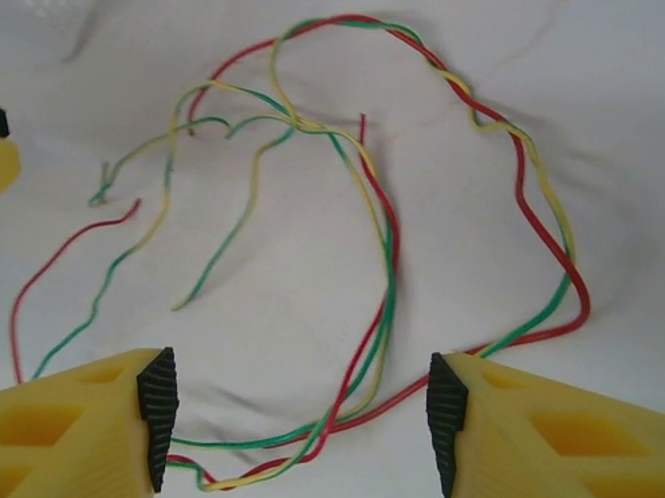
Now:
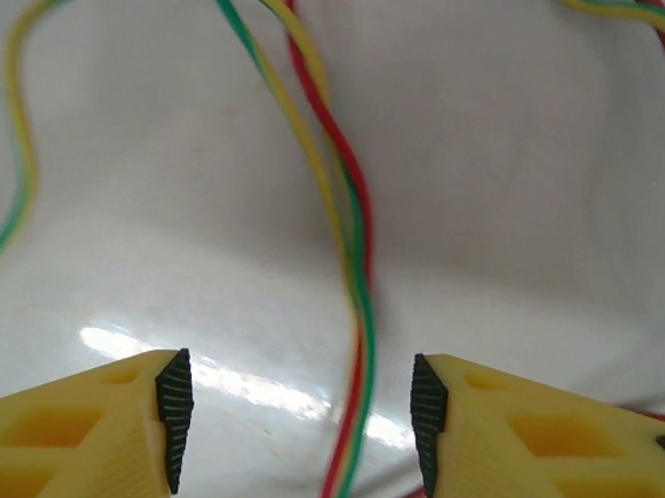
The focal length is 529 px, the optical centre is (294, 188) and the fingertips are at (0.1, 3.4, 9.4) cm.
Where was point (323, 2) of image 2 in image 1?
[376, 141]
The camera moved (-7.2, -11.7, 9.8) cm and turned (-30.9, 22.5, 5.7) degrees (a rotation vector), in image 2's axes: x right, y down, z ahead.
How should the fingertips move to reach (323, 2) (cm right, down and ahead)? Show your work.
In image 1: (376, 141)
Lens distortion: small
With the camera's turn undone = (376, 141) rotated by (30.9, -22.5, -5.7) degrees = (130, -204)
Parallax in y = -204 - 2 = -206 px
Pixels from centre = -204 - 188 = -392 px
Depth = (focal length * move down - pixels from centre * move ahead) / parallax = (529 * (-11.7) - (-392) * 9.8) / (-206) = (-6189.3 - (-3841.6)) / (-206) = -2347.7 / (-206) = 11.4 cm
Right of the camera = (x - centre x) * depth / focal length = (323 - 294) * 11.4 / 529 = 0.6 cm
Down from the camera = (y - centre y) * depth / focal length = (2 - 188) * 11.4 / 529 = -4.0 cm
From the fingertips = (right, down, depth) - fingertips = (0.6, -4.0, 11.4) - (0.1, 3.4, 9.4) = (0.5, -7.4, 2.0) cm
Would closing now pinch that exact spot? no
